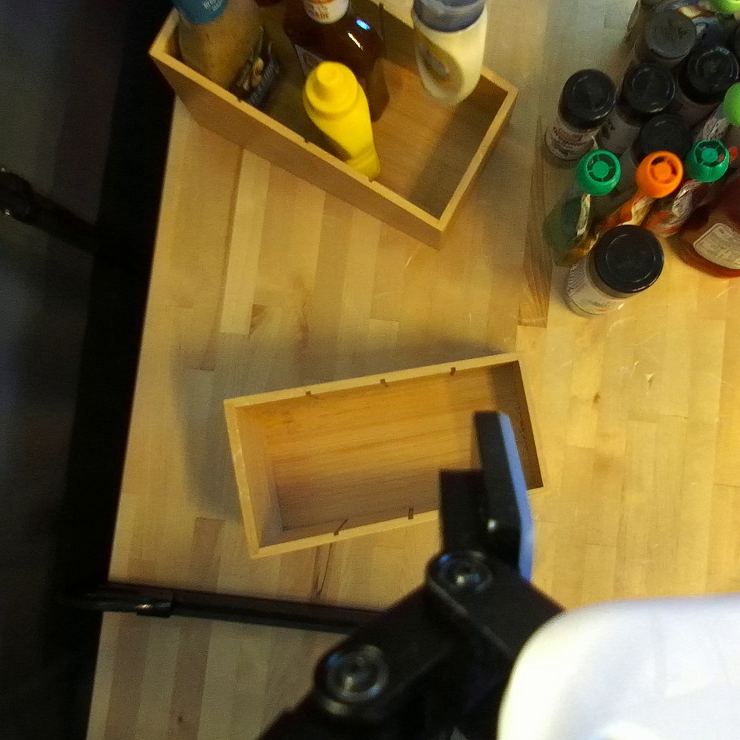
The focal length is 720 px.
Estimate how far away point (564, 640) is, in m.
0.077
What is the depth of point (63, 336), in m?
0.825
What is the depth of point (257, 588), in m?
0.670
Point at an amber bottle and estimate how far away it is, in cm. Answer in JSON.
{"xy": [347, 52], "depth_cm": 57.5}
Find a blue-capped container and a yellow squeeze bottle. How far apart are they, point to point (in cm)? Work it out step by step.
Blue-capped container: at (220, 39), depth ≈ 55.9 cm
Yellow squeeze bottle: at (341, 122), depth ≈ 56.6 cm
Gap across the image ≈ 11.2 cm
Depth gap = 56.6 − 55.9 = 0.7 cm
Straight-line distance = √(gap across the image² + depth gap²) = √(11.2² + 0.7²) = 11.2 cm
